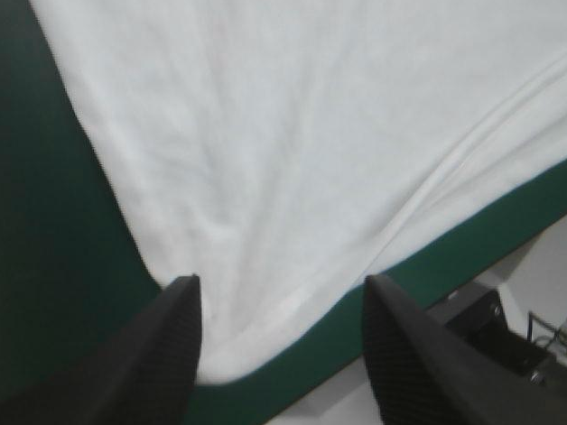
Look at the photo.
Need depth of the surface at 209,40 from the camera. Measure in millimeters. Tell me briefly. Somewhere near 189mm.
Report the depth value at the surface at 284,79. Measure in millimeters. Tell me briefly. Looks like 207mm.
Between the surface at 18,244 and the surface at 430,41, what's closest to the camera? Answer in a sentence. The surface at 18,244 sits closer.
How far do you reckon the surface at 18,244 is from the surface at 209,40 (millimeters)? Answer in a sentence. That's roughly 115mm.
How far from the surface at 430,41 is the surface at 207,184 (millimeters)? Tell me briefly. Around 139mm.
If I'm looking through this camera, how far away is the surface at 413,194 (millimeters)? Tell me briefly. Somewhere near 249mm.
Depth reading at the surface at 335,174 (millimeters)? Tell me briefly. Close to 228mm.
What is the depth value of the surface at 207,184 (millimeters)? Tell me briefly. Approximately 203mm.
